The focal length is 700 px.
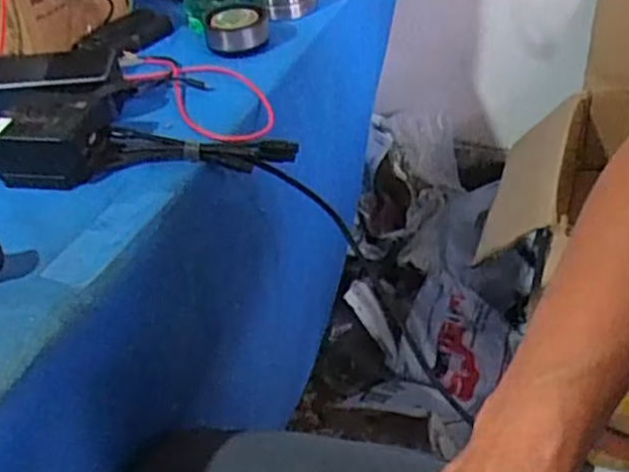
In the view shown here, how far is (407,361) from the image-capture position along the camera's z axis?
1.148 meters

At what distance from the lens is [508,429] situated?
34.7 cm

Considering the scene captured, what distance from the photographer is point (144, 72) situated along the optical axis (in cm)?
70.7

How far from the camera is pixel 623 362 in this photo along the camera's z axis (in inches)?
13.32

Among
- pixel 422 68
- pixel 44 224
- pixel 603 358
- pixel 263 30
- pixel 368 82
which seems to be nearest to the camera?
pixel 603 358

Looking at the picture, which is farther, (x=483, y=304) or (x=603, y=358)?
(x=483, y=304)

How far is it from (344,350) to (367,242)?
183 millimetres

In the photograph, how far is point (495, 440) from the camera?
0.349m

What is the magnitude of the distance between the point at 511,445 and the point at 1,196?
0.427 meters

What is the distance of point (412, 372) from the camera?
115.0cm

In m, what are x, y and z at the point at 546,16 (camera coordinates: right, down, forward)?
(0.335, -0.317, 1.012)

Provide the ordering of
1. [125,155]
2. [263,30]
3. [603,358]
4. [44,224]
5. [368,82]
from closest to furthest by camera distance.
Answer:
[603,358], [44,224], [125,155], [263,30], [368,82]

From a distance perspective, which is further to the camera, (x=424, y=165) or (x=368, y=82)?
(x=424, y=165)

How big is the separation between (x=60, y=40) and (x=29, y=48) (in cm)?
4.1

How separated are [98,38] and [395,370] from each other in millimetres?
698

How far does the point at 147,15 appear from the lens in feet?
2.546

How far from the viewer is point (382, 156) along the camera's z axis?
104.4cm

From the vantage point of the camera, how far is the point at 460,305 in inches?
42.74

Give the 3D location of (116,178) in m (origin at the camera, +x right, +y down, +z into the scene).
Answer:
(-0.161, -0.047, 0.564)

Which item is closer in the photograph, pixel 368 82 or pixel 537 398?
pixel 537 398

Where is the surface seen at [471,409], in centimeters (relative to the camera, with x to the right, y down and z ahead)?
(24.0, 26.4, 108.0)

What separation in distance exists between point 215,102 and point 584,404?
1.470ft

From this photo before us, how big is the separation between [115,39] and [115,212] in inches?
11.42
